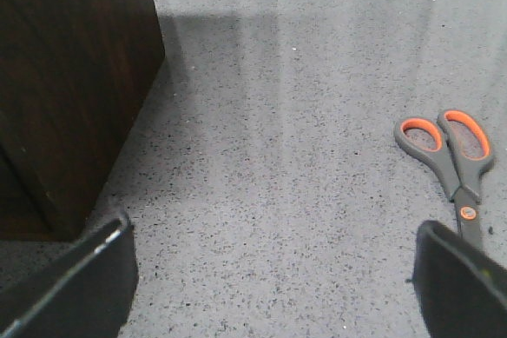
The scissors located at [457, 171] lies roughly 265 mm from the fingertips.
